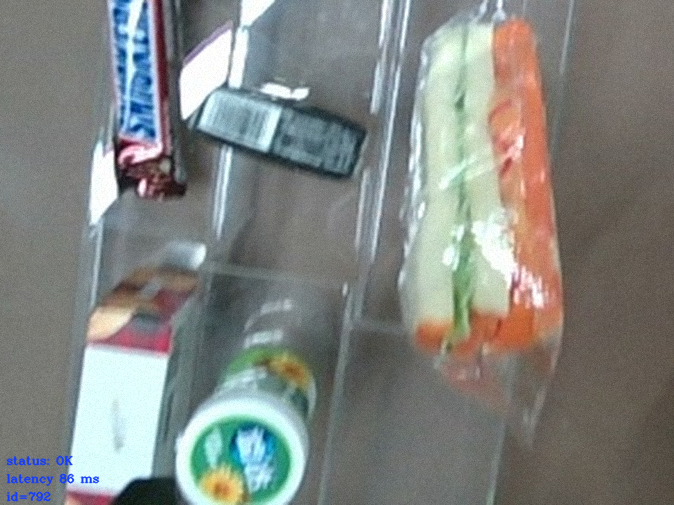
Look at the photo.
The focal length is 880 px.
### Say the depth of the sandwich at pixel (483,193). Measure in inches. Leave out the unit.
12.4

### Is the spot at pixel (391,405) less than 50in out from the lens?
yep

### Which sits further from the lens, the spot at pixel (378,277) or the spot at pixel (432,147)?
spot at pixel (378,277)

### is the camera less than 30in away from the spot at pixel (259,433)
yep

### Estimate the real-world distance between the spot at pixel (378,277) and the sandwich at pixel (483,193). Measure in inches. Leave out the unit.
9.3

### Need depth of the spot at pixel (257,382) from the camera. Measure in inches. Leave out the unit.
16.6

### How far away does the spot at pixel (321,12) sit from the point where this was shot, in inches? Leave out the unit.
20.4

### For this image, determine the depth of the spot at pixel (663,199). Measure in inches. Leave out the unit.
20.5

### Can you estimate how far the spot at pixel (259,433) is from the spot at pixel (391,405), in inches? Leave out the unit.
7.0

